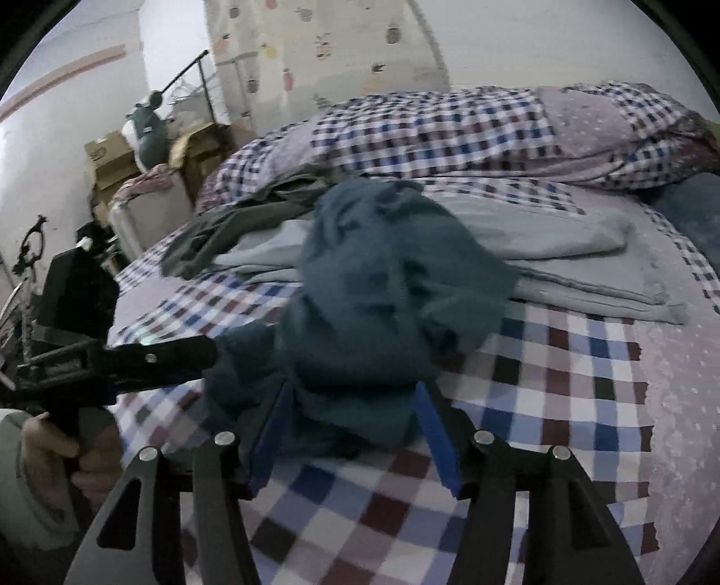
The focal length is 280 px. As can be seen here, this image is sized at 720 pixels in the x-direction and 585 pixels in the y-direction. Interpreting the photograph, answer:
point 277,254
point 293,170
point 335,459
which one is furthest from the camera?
point 293,170

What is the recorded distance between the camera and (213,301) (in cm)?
38.2

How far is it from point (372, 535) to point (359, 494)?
0.03 metres

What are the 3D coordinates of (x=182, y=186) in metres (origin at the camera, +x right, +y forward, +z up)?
(-0.910, 1.140, 0.658)

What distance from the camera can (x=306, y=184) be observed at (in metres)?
0.56

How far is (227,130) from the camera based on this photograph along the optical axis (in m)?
1.24

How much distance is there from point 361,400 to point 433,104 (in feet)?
2.51

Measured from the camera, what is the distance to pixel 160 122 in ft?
3.48

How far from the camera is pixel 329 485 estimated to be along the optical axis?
0.14 meters

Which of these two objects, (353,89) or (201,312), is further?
(353,89)

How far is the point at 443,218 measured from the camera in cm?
23.4

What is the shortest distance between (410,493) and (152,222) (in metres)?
1.49

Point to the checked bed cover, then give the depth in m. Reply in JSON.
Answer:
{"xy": [563, 383], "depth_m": 0.172}

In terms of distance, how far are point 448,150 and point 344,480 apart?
2.217 feet

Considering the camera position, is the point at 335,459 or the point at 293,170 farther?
the point at 293,170

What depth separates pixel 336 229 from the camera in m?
0.25

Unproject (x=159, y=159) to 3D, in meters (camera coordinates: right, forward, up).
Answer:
(-1.100, 1.091, 0.857)

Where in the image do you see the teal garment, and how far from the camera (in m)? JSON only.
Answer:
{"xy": [383, 279], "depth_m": 0.184}

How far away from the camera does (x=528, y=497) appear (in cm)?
11.4
